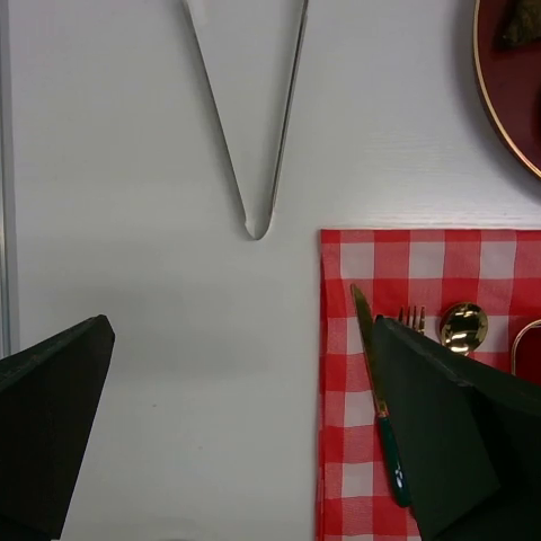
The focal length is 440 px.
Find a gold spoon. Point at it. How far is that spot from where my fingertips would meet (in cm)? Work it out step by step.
Where the fingertips would meet: pixel (238, 326), depth ≈ 14.9 cm
Gold spoon: pixel (463, 324), depth ≈ 36.4 cm
Ahead = object depth - fingertip depth = 36.4 - 14.9 = 21.5 cm
Right of the fingertips ≈ 17.6 cm
Down from the fingertips ≈ 2.5 cm
Distance = √(ahead² + right² + down²) = √(21.5² + 17.6² + 2.5²) = 27.9 cm
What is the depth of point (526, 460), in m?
0.06
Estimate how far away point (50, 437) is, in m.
0.10
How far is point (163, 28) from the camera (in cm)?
38.6
